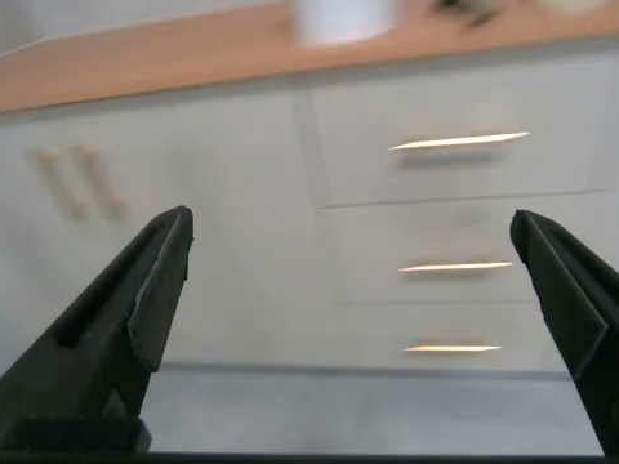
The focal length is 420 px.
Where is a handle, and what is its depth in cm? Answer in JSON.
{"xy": [87, 154], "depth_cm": 65.3}
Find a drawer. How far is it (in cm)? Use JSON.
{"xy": [393, 237], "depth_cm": 68.1}
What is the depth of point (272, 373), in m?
1.06
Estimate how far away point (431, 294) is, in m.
0.75
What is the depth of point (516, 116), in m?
0.54
